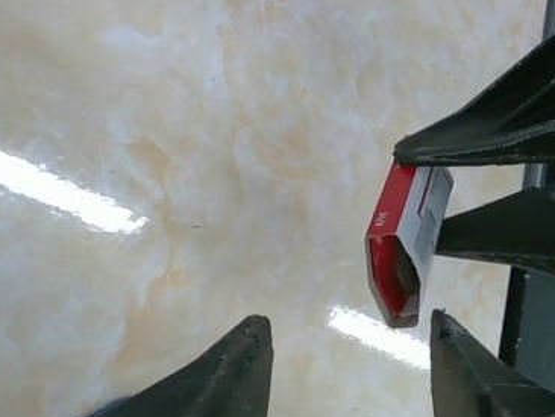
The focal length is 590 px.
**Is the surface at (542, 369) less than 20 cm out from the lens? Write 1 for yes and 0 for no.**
0

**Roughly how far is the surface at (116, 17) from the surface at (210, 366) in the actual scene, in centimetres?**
Approx. 20.4 cm

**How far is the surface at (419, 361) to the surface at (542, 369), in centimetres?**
Approx. 13.7 cm

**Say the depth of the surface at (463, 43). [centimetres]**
Approx. 42.8 cm

